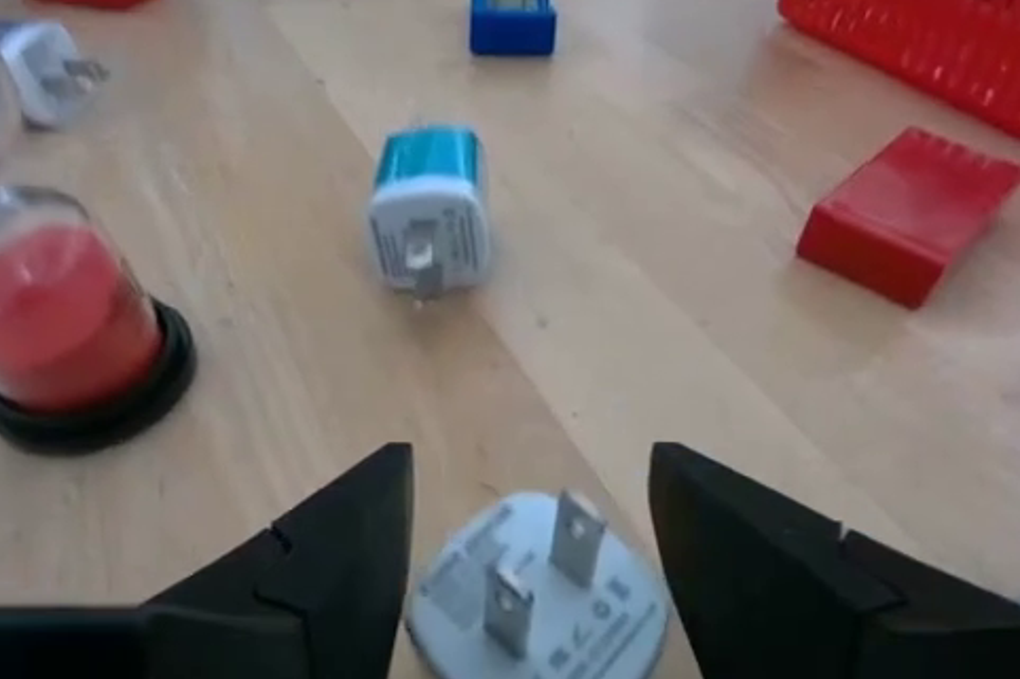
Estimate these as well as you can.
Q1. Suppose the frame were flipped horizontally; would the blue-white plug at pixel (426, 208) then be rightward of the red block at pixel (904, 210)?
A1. yes

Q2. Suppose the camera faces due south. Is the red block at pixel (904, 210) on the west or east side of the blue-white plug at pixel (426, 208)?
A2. west

